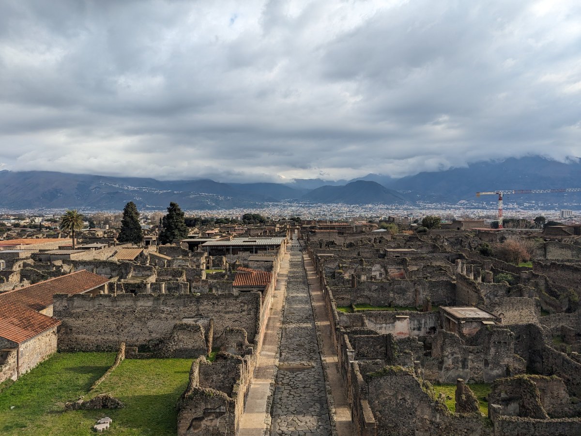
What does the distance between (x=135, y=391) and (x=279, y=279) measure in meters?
24.7

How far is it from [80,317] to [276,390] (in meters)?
11.6

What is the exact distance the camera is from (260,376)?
17.0m

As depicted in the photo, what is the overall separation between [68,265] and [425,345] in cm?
3073

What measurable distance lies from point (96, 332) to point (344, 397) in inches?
534

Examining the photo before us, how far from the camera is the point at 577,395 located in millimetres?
15508

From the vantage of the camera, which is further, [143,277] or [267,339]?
[143,277]

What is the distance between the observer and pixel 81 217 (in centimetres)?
5703

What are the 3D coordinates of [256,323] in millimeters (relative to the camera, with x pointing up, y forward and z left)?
(-5594, 21188, 1787)

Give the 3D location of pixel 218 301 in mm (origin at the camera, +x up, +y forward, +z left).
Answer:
(-4463, 21312, 3868)

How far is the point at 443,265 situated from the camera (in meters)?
37.2

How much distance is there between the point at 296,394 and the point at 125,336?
10.4m

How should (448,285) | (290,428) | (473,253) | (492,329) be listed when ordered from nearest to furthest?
(290,428) → (492,329) → (448,285) → (473,253)

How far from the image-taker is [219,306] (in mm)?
21312

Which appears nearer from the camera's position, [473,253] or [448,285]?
[448,285]

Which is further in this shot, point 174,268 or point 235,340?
point 174,268

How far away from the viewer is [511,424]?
35.9ft

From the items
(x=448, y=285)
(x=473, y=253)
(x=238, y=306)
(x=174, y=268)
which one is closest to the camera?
(x=238, y=306)

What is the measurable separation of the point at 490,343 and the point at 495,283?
13015 millimetres

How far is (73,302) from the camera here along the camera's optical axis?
21.0 m

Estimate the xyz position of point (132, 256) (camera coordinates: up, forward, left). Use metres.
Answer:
(-4.24, 43.44, 17.16)

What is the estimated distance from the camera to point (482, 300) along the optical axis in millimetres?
24203

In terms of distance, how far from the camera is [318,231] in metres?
78.9
